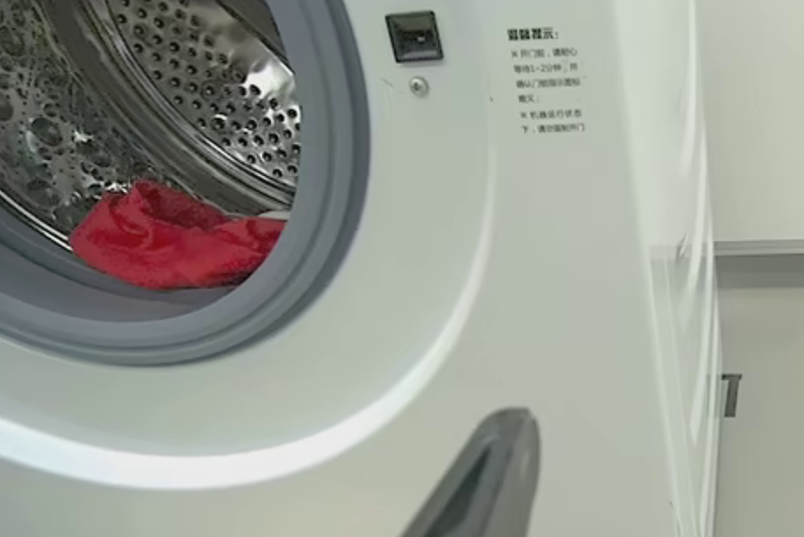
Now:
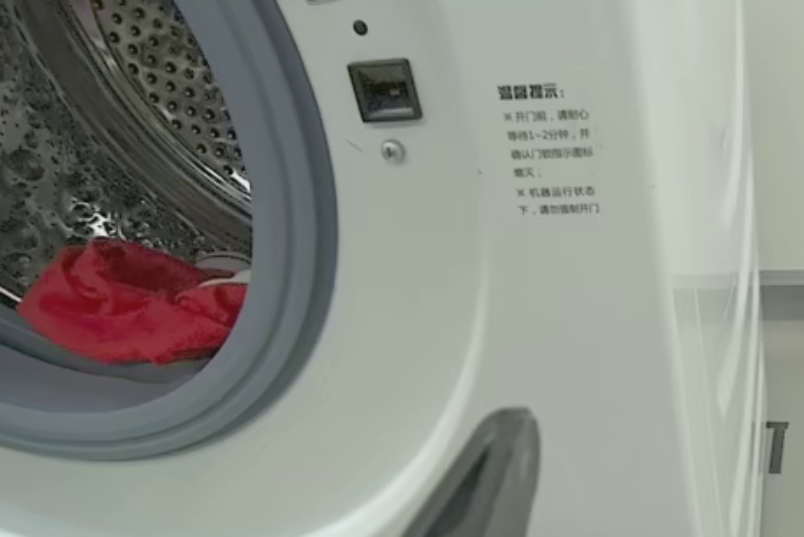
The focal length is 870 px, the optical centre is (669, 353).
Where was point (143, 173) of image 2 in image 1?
[148, 143]
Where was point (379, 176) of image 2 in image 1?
[406, 108]
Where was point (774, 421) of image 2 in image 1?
[730, 373]
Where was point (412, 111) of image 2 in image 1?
[435, 53]
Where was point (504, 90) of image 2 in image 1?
[511, 33]
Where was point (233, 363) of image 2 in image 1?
[270, 277]
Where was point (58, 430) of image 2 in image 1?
[114, 340]
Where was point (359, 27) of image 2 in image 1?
out of view
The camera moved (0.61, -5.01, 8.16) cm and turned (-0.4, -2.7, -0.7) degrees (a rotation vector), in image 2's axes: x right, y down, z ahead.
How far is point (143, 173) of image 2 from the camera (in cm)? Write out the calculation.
In image 1: (148, 143)
Lens distortion: small
Corrected for the turn = (148, 143) rotated by (0.4, 2.7, 0.7) degrees = (204, 136)
Parallax in x = 204 - 143 = 61 px
Pixels from centre = 204 - 669 = -465 px
Depth = (focal length × move right - pixels from centre × move ahead) / parallax = (870 × 0.61 - (-465) × 8.16) / 61 = (530.7 - (-3794.4)) / 61 = 4325.1 / 61 = 70.9 cm
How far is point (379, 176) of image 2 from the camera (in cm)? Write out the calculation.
In image 1: (406, 108)
Lens distortion: small
Corrected for the turn = (406, 108) rotated by (0.4, 2.7, 0.7) degrees = (453, 102)
Parallax in x = 453 - 379 = 74 px
Pixels from centre = 453 - 669 = -216 px
Depth = (focal length × move right - pixels from centre × move ahead) / parallax = (870 × 0.61 - (-216) × 8.16) / 74 = (530.7 - (-1762.56)) / 74 = 2293.26 / 74 = 31.0 cm
